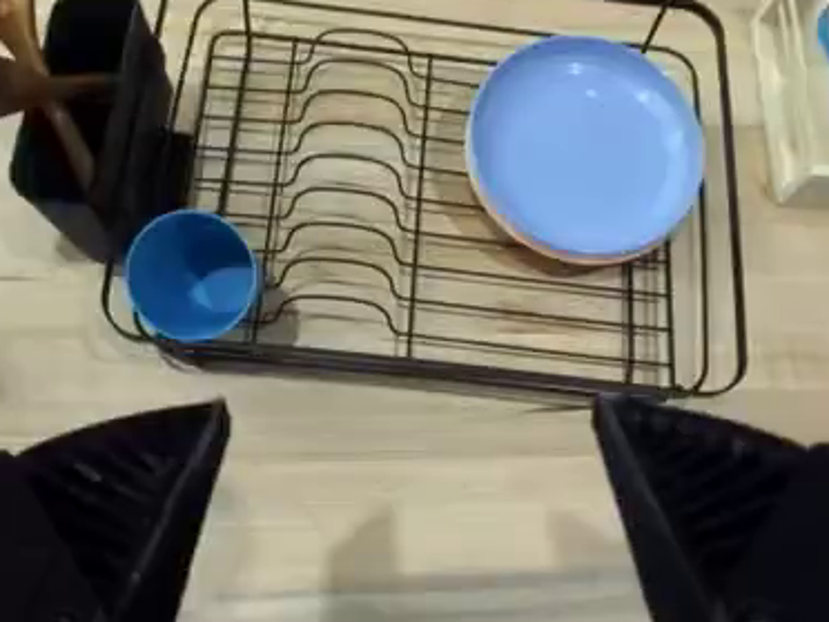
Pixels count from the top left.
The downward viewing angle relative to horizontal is 69°.
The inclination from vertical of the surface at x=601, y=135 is 82°.
